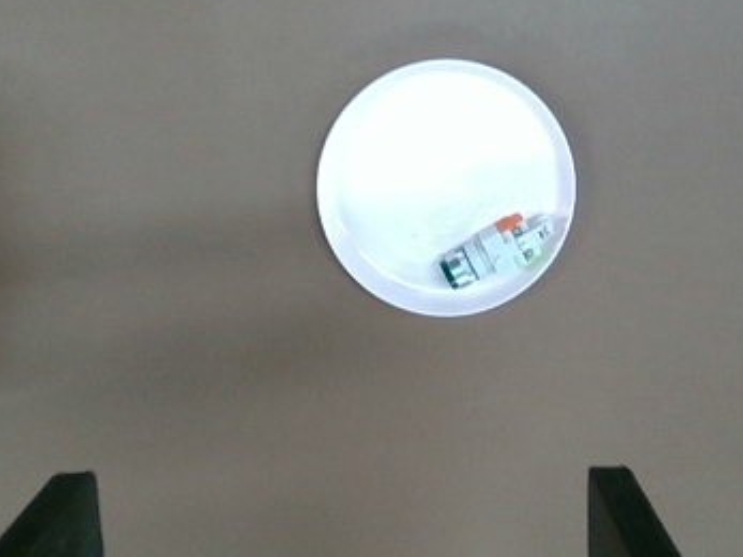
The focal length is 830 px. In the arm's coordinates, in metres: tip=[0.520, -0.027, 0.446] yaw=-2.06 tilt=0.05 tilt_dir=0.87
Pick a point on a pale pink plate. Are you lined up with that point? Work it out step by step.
Pale pink plate: pixel (405, 172)
Where the gripper would land: (406, 199)
Gap right in the picture ≈ -0.001 m
Gap up in the picture ≈ 0.020 m
Picture right, in the arm's axes = (cos(yaw), sin(yaw)) = (cos(-2.06), sin(-2.06)) = (-0.470, -0.883)
Picture up, in the arm's axes = (-sin(yaw), cos(yaw)) = (0.883, -0.470)
Move = gap right * picture right + gap up * picture up = -0.001 * (-0.470, -0.883) + 0.020 * (0.883, -0.470) = (0.018, -0.009) m
Goal = tip + move = (0.520, -0.027) + (0.018, -0.009) = (0.538, -0.036) m
Length of the move = sqrt(0.018^2 + (-0.009)^2) = 0.02012 m
Lined up (within 0.02 m)? 0.02012 >= 0.02, so no
